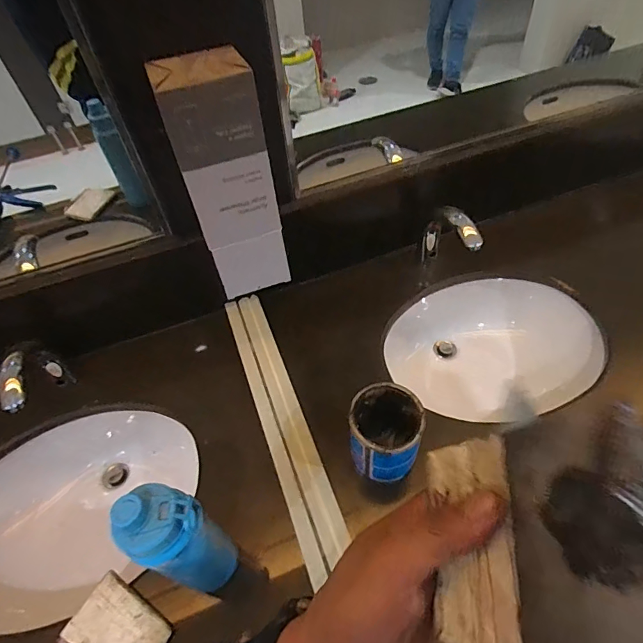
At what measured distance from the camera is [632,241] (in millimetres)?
1312

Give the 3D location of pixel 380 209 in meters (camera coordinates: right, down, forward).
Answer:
(0.131, -0.250, 0.966)

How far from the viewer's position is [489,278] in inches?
39.06

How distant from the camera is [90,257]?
75.9cm

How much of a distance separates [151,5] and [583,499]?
0.664m

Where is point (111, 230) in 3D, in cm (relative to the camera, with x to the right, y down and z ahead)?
(-62.5, -27.1, 128.7)

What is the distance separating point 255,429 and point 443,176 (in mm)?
659

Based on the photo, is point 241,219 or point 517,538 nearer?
point 517,538

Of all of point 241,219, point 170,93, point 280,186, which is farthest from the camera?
point 280,186

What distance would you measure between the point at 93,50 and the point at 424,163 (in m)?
0.631

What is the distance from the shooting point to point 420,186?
947 mm

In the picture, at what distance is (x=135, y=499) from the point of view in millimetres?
421

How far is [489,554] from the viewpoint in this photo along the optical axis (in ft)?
0.623

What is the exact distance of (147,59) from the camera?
570mm

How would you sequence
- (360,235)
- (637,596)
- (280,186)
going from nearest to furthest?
(637,596)
(280,186)
(360,235)

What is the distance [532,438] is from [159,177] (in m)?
0.710

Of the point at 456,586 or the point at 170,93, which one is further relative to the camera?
the point at 170,93

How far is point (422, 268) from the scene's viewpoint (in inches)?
39.59

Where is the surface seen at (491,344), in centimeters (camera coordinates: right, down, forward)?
(40.2, 5.3, 102.0)

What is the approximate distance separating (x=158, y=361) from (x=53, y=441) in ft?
0.795

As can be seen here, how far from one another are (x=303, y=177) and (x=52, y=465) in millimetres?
1066

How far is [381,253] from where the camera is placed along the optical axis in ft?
3.348
